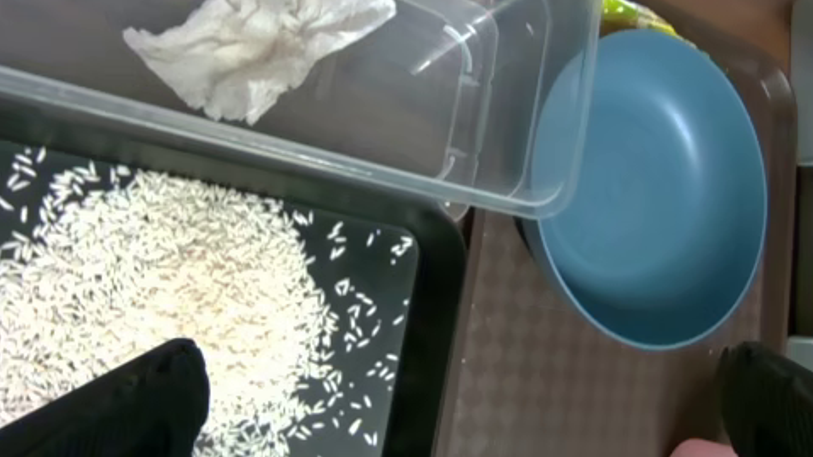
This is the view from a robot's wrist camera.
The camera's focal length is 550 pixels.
Q: Please identify whether the plate located at [656, 191] or the tissue is closer to the gripper's fingertips.
(a) the tissue
(b) the plate
A: a
Q: Would the tub located at [493, 73] be close enough for the gripper if its fingertips can move just 60 cm?
(a) Yes
(b) No
A: a
Q: For the plate located at [656, 191], the stationary target, which direction must the rice be moved horizontally in the image?
(a) right
(b) left
A: a
Q: Can you tell whether the rice is farther from the camera or closer to it than the plate located at [656, 191]?
(a) closer
(b) farther
A: a
Q: Which is it in the photo: is the tub located at [493, 73] up or down from the rice?
(a) up
(b) down
A: a
